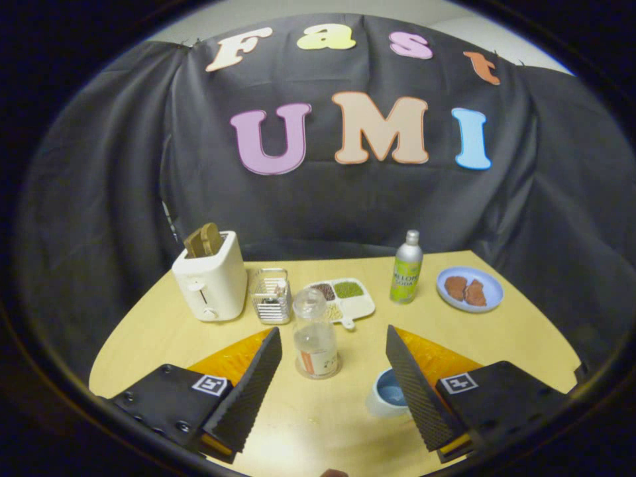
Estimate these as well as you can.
<question>Work out how far the thin round disc located at (x=317, y=374) is from the camera's viewpoint. A rough figure will do.</question>
<answer>27 cm</answer>
<question>Work out how far the wooden table located at (x=507, y=338) is from the camera's viewpoint. A rough figure will do.</question>
<answer>26 cm</answer>
<question>Work out how far the green soda bottle located at (x=407, y=268) is from the camera's viewpoint. A rough figure will do.</question>
<answer>40 cm</answer>
<question>Work out how far the white toaster located at (x=211, y=281) is from the camera's viewpoint. A rough figure will do.</question>
<answer>37 cm</answer>
<question>Work out how far the surface at (x=454, y=312) is from the camera's viewpoint. A rough figure will do.</question>
<answer>39 cm</answer>
